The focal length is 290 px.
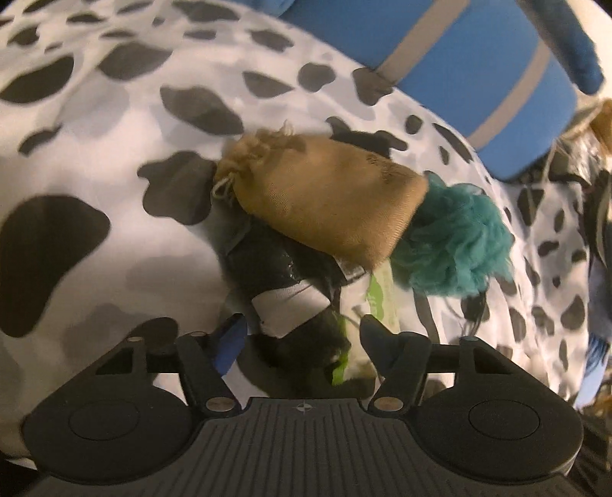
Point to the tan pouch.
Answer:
(329, 199)

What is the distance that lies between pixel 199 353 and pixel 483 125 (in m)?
0.576

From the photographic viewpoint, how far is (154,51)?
7.39 inches

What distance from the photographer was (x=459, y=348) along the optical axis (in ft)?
0.274

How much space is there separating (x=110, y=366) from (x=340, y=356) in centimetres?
12.6

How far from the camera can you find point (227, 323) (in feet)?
0.419

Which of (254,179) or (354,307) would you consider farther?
(354,307)

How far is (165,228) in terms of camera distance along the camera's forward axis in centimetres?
15.6

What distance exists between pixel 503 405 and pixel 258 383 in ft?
0.444

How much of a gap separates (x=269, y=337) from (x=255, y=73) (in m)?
0.253

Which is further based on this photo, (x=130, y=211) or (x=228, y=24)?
(x=228, y=24)

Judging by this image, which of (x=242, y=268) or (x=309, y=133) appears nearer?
(x=242, y=268)

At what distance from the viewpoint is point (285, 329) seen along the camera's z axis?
0.494 ft

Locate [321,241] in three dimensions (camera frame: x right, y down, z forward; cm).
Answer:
(0.9, -0.7, 14.4)

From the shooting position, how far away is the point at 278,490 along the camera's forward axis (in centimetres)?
3.7

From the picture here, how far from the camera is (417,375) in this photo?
2.82 inches

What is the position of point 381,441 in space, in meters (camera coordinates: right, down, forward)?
(0.016, 0.039, 0.048)

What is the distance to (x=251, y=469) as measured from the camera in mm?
41
